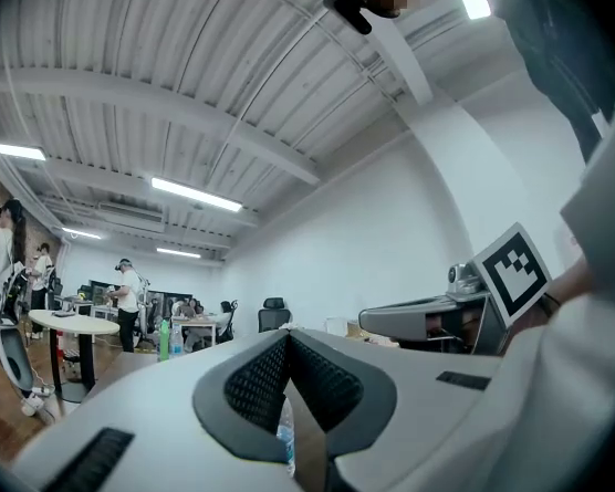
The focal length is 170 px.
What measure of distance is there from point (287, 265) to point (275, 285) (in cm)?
46.1

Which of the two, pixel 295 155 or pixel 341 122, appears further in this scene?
pixel 295 155

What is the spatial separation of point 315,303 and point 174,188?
2.393 metres

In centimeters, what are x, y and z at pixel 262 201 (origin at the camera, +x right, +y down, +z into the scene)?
(-91.4, -91.8, 327.2)

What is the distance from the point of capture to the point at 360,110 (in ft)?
5.381

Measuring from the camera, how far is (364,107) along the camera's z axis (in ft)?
5.281

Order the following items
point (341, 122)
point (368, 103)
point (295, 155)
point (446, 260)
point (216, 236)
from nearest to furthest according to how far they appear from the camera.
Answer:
point (446, 260) < point (368, 103) < point (341, 122) < point (295, 155) < point (216, 236)

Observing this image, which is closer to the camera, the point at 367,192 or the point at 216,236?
the point at 367,192

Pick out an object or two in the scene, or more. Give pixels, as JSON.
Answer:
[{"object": "bottle", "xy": [287, 437]}]

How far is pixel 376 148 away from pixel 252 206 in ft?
8.565

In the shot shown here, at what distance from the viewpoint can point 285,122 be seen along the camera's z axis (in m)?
1.723

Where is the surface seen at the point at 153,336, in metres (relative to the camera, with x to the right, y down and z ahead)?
(-3.849, 2.341, 2.869)

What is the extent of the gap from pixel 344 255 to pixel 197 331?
10.781 feet

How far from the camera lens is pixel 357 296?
1807 millimetres

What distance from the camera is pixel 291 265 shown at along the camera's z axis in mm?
2704

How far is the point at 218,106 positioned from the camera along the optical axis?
1.349 m

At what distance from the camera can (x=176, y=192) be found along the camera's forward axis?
5.560 feet

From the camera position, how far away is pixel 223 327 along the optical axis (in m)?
3.019
